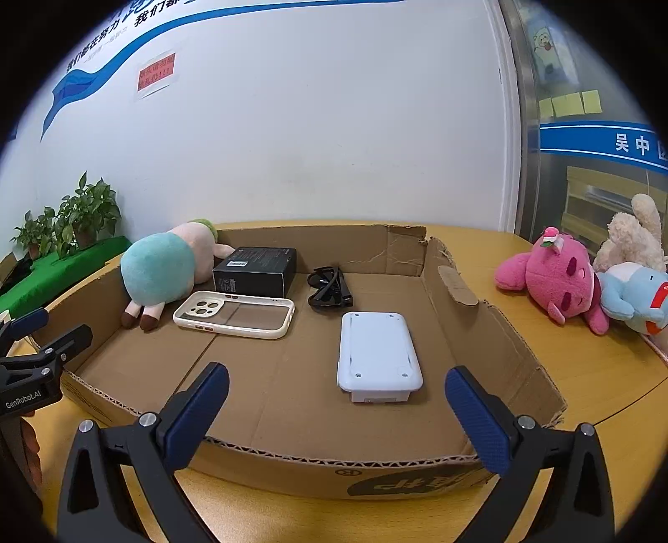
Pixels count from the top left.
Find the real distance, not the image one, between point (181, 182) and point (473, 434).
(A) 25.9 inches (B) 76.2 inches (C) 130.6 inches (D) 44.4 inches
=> (D) 44.4 inches
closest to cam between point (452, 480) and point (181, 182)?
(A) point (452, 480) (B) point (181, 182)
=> (A) point (452, 480)
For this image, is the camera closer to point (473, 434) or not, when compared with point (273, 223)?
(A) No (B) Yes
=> (B) Yes
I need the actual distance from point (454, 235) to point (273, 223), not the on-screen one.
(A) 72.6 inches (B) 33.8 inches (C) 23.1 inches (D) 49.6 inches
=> (C) 23.1 inches
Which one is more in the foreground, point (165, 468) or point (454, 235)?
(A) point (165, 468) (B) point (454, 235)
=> (A) point (165, 468)
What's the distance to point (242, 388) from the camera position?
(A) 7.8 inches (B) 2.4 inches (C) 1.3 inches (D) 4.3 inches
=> (A) 7.8 inches
